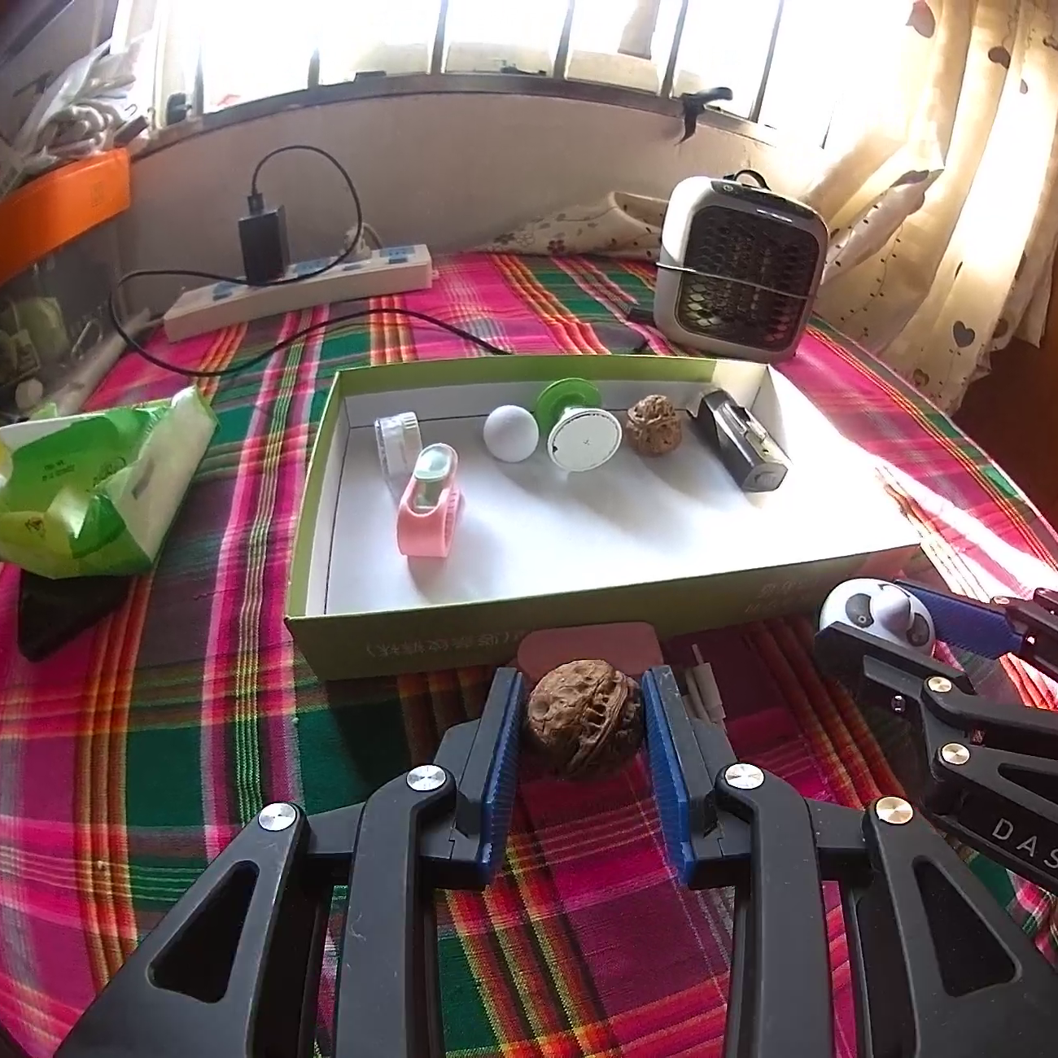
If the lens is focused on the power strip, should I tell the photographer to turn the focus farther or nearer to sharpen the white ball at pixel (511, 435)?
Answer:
nearer
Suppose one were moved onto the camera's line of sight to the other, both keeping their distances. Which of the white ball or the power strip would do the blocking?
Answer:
the white ball
